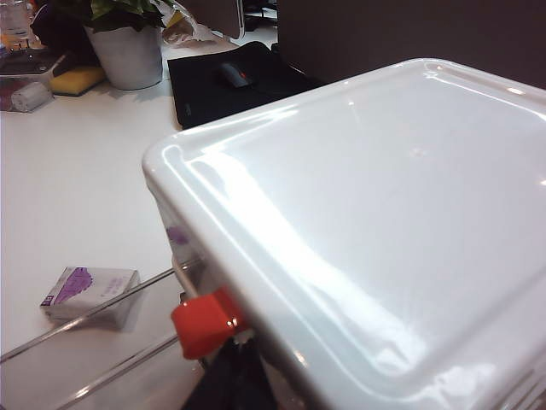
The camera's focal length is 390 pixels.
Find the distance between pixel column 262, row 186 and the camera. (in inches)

It's 4.7 inches away.

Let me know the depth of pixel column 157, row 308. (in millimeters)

Looks like 390 millimeters.

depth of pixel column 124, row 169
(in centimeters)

It's 59.9 centimeters away.

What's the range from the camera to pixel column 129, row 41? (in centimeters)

Estimated at 77.7 centimeters.

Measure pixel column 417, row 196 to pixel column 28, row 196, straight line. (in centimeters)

It's about 59.1 centimeters.

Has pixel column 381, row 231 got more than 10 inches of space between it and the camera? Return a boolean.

False

